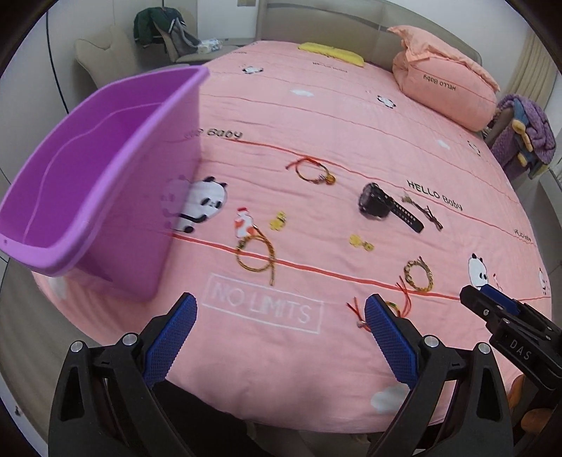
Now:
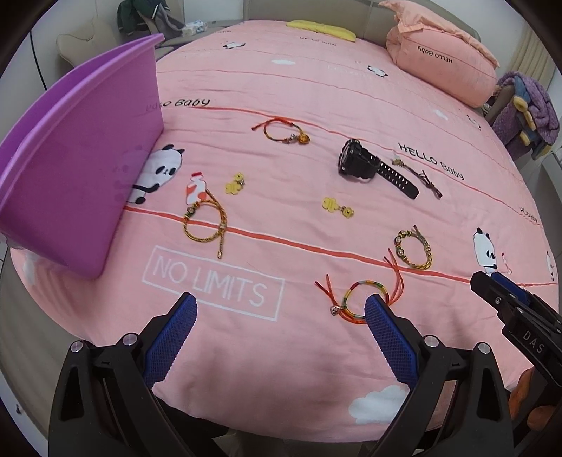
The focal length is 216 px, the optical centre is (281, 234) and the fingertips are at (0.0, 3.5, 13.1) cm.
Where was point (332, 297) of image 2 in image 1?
[359, 315]
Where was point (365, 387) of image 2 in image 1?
[383, 383]
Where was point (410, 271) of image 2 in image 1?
[416, 293]
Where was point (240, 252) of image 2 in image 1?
[288, 280]
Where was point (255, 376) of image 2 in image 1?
[301, 379]
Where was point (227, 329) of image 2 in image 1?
[279, 342]
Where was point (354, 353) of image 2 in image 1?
[375, 357]
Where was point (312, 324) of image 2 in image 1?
[344, 335]
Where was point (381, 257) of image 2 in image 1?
[394, 283]
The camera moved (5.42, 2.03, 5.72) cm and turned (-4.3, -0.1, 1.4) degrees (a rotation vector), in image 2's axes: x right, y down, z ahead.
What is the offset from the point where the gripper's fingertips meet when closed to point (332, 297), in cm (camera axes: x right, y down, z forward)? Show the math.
In image 1: (359, 315)
Lens distortion: too large to triangulate
Depth ≈ 21.3 cm
Right of the camera ≈ 5.3 cm
Down from the camera ≈ 6.5 cm
From the fingertips = (right, down, depth) - fingertips = (5.3, 6.5, 21.3) - (0.0, 3.5, 13.1) = (5.3, 3.0, 8.2) cm
Between the fingers? no
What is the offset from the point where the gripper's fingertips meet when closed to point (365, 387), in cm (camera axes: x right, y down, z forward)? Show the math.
In image 1: (383, 383)
Lens distortion: too large to triangulate
Depth ≈ 17.1 cm
Right of the camera ≈ 8.8 cm
Down from the camera ≈ 16.0 cm
From the fingertips = (right, down, depth) - fingertips = (8.8, 16.0, 17.1) - (0.0, 3.5, 13.1) = (8.8, 12.5, 4.0) cm
Between the fingers? no
